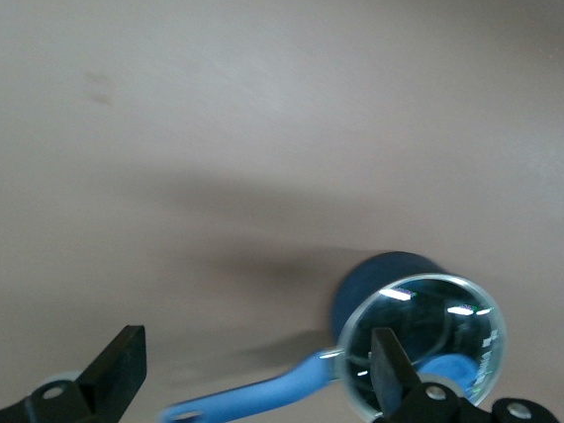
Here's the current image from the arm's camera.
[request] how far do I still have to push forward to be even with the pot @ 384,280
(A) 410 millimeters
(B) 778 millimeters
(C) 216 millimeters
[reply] C
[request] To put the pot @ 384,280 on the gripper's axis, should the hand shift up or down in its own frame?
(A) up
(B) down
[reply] B
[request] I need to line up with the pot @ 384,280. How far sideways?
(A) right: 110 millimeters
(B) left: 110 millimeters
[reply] A
